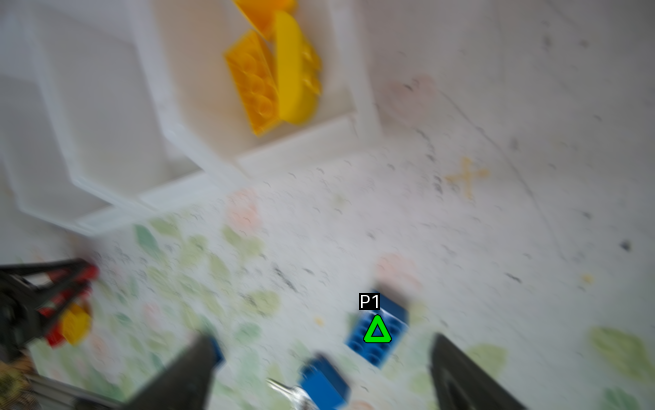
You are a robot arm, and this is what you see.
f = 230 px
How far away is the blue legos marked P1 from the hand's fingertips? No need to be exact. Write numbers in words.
eleven centimetres

